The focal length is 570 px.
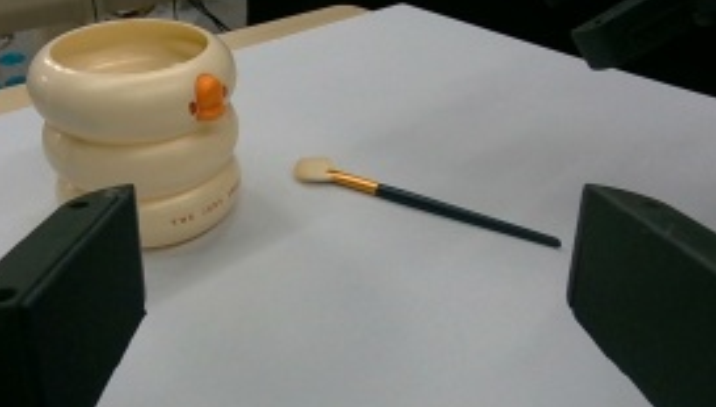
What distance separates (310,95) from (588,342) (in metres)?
0.30

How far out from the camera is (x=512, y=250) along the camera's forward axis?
1.092 feet

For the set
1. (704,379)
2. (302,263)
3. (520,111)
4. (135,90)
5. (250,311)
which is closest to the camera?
(704,379)

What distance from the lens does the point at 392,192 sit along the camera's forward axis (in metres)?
0.36

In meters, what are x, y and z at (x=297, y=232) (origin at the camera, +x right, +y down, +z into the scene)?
(-0.035, 0.016, 0.329)

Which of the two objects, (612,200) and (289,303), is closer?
(612,200)

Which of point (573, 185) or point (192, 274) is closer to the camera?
point (192, 274)

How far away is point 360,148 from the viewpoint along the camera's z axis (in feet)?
1.36

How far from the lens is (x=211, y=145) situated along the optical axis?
286 millimetres

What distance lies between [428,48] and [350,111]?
0.19 metres

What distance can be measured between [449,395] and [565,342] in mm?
68

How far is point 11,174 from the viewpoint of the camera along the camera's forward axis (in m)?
0.35

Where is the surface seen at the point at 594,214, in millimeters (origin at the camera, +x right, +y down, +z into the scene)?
(39, 2, 99)

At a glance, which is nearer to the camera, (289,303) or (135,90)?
(135,90)

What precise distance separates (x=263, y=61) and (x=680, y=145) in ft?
1.19

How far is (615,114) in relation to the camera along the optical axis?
0.50 metres

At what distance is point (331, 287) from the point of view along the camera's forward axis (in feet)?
0.96

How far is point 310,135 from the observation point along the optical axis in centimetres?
42.4

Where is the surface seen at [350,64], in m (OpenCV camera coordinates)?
(-0.009, -0.135, 0.550)

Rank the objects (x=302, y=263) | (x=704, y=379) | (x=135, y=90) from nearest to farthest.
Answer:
(x=704, y=379) → (x=135, y=90) → (x=302, y=263)

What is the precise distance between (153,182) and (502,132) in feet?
0.92

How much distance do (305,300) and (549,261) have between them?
0.14 metres

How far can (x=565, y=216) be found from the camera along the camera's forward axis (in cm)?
36.6
